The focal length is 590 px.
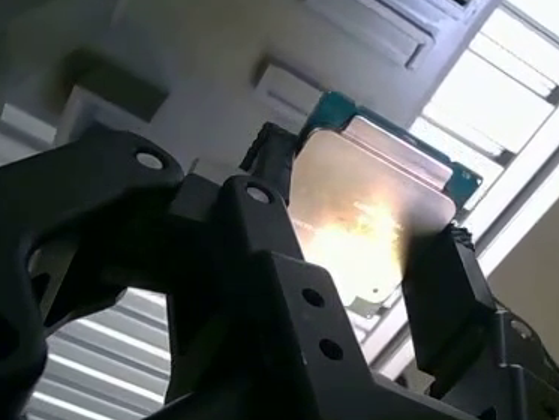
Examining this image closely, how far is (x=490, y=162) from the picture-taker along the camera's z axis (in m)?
0.30

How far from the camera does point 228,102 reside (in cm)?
29.0

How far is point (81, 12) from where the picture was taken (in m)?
0.23

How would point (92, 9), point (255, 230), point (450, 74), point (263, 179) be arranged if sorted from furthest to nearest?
point (450, 74)
point (92, 9)
point (263, 179)
point (255, 230)

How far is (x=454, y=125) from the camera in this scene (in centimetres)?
29.4

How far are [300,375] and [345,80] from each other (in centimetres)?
22.4

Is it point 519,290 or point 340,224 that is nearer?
point 340,224

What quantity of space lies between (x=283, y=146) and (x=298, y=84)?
147mm

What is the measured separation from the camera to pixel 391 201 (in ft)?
0.45

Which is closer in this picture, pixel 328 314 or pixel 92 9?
pixel 328 314

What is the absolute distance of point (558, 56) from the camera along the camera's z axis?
27.1 centimetres

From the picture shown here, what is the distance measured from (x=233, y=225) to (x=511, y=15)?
22.1cm

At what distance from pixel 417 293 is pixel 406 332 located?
234 mm

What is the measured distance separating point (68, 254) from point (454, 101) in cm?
23.6

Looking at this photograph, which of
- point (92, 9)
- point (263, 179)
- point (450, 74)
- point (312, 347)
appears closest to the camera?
point (312, 347)

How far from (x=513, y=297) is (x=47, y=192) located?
4.639 feet

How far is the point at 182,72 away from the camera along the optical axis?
0.28 m

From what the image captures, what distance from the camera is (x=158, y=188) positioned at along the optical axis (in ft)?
0.35

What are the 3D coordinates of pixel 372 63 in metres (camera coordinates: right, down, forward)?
(0.043, -0.068, 0.273)

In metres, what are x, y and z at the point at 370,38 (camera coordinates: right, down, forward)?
(0.041, -0.077, 0.263)

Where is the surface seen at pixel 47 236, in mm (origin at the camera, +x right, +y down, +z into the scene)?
(-31, 4, 84)

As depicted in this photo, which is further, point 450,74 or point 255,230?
point 450,74

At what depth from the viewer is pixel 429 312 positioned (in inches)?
5.24
